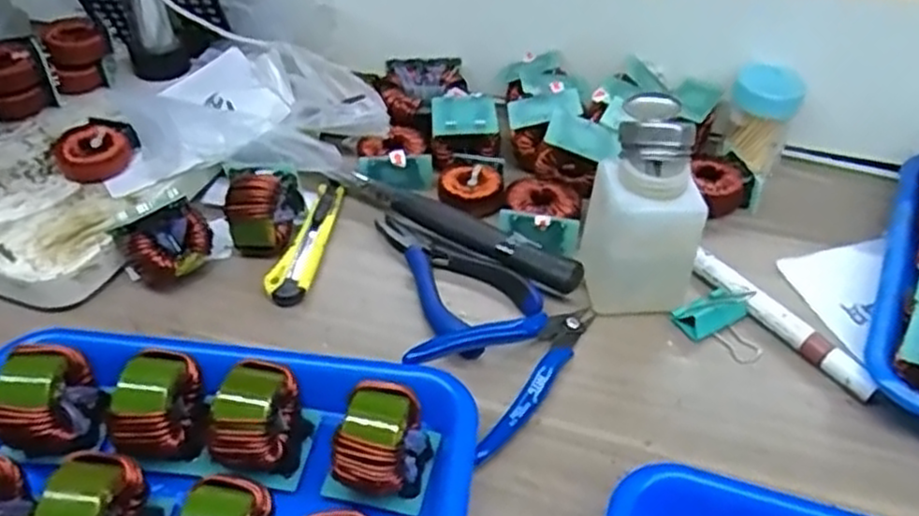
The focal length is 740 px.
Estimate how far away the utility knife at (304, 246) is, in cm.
47.9
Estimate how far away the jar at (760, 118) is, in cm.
52.6
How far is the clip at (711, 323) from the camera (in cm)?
42.9
